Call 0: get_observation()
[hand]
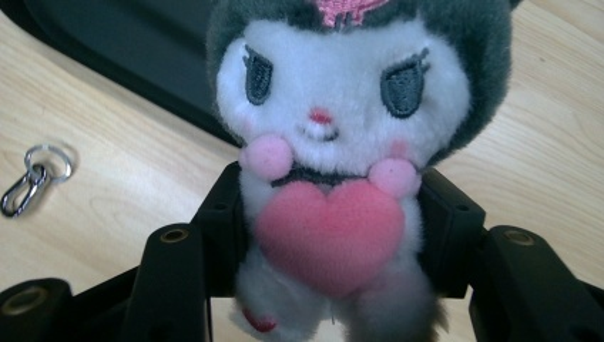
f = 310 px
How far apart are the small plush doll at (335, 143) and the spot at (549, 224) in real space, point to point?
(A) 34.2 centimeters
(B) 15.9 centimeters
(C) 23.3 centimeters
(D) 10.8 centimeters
C
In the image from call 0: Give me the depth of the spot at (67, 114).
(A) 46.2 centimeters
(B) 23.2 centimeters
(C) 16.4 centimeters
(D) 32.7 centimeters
B
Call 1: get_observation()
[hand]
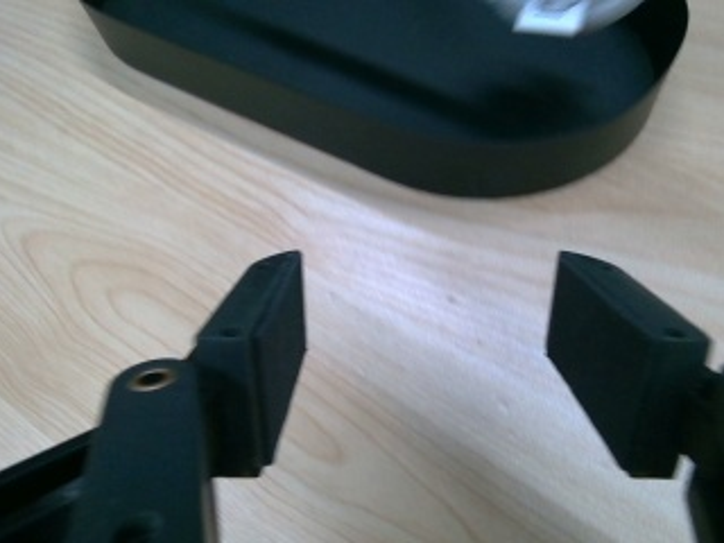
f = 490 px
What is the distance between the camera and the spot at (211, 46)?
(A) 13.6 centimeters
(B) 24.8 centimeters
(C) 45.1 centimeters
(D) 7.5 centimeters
B
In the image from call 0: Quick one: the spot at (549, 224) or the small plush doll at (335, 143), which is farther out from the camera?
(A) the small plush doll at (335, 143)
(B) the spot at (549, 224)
B
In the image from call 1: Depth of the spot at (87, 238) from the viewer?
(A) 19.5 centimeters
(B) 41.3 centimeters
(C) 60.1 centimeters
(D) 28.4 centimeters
A
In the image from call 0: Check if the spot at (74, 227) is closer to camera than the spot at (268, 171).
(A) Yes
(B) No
B
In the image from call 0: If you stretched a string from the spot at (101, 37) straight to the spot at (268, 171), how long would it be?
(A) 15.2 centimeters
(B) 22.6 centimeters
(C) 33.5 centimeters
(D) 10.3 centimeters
B
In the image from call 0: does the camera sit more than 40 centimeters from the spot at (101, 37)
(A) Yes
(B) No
B
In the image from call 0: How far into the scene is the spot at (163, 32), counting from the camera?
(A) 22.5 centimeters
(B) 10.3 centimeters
A
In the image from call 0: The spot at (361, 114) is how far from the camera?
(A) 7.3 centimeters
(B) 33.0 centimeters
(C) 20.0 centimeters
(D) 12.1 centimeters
A
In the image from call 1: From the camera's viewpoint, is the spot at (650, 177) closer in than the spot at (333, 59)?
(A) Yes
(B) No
A
